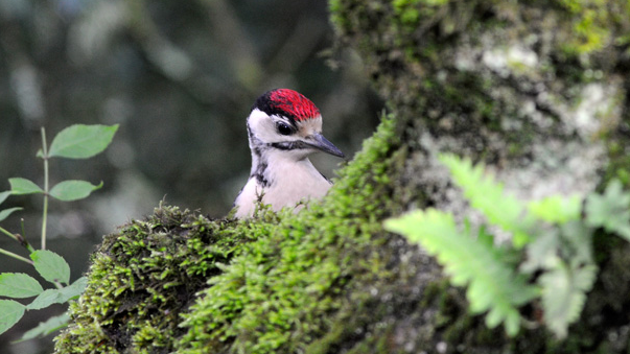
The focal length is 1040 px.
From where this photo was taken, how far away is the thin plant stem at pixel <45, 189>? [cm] 45.7
